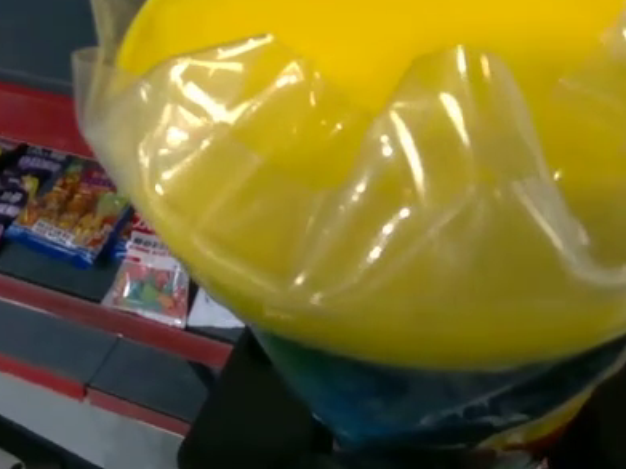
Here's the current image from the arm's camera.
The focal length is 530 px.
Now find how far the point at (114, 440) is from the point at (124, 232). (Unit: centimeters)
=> 52.8
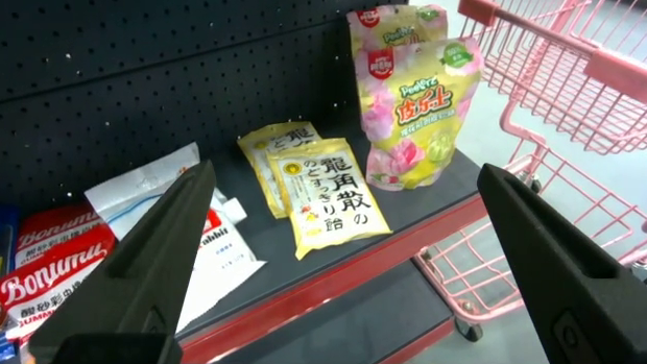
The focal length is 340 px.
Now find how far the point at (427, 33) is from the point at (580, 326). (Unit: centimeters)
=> 56.2
